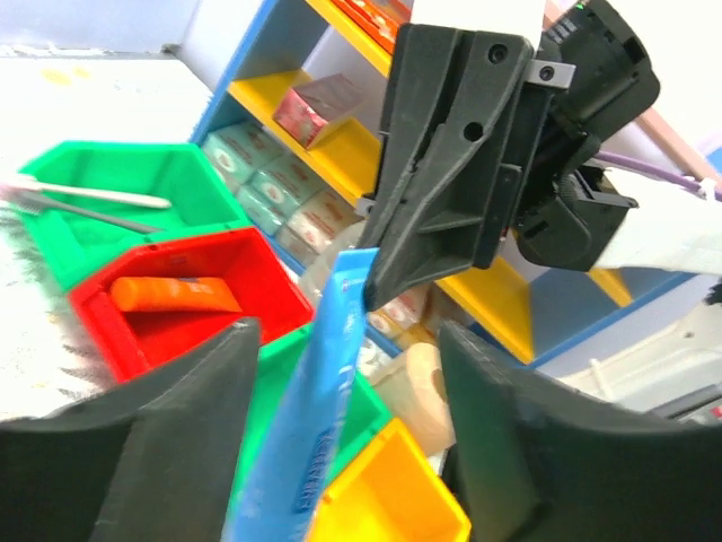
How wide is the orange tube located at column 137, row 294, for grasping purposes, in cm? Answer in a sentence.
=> A grasp on the orange tube located at column 137, row 294 requires a jaw opening of about 2.9 cm.
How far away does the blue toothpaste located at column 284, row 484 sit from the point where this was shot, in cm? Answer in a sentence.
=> The z-distance from the camera to the blue toothpaste located at column 284, row 484 is 14.0 cm.
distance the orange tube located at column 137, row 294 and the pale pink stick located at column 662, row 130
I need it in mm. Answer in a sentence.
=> The segment joining the orange tube located at column 137, row 294 and the pale pink stick located at column 662, row 130 has a length of 573 mm.
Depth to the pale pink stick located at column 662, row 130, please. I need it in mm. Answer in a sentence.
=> From the viewpoint of this photo, the pale pink stick located at column 662, row 130 is 496 mm away.
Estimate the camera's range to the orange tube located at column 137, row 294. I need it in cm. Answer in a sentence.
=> The orange tube located at column 137, row 294 is at a depth of 35.5 cm.
